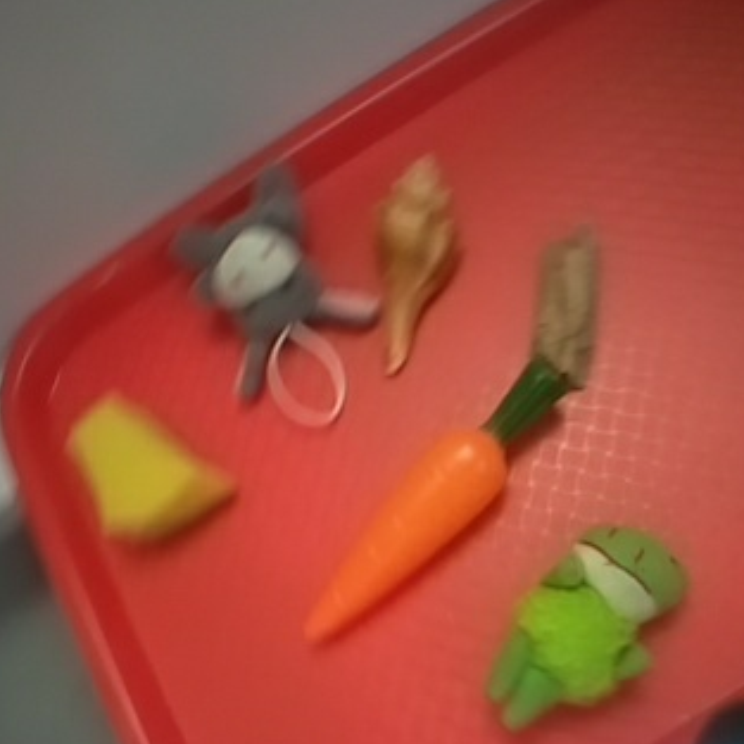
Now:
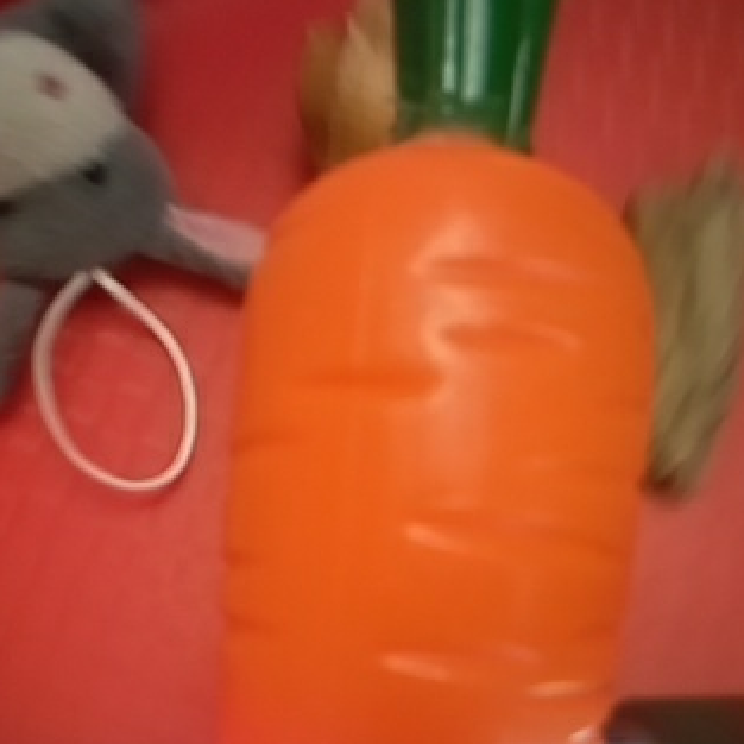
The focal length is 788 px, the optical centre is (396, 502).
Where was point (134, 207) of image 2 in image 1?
[306, 296]
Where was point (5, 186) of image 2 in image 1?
[251, 298]
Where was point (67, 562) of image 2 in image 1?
[293, 462]
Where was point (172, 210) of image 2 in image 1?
[323, 295]
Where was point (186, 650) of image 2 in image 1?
[350, 494]
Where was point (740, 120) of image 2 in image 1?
[604, 195]
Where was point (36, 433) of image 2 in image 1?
[271, 406]
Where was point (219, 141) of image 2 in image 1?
[340, 256]
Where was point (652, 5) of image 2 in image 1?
[553, 142]
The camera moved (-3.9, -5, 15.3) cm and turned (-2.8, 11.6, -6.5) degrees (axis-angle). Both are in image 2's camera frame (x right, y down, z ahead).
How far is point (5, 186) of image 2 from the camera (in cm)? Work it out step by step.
In image 1: (251, 298)
Lens distortion: too large to triangulate
Depth: about 12.8 cm
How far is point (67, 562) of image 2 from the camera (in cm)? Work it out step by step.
In image 1: (293, 462)
Lens distortion: small
With the camera's turn undone = (293, 462) rotated by (2.8, -11.6, 6.5) degrees = (131, 399)
Parallax in y = 399 - 562 = -163 px
Pixels from centre = 399 - 502 = -103 px
Depth = (focal length * move down - pixels from centre * move ahead) / parallax = (788 * (-5) - (-103) * 15.3) / (-163) = (-3940 - (-1575.9)) / (-163) = -2364.1 / (-163) = 14.5 cm
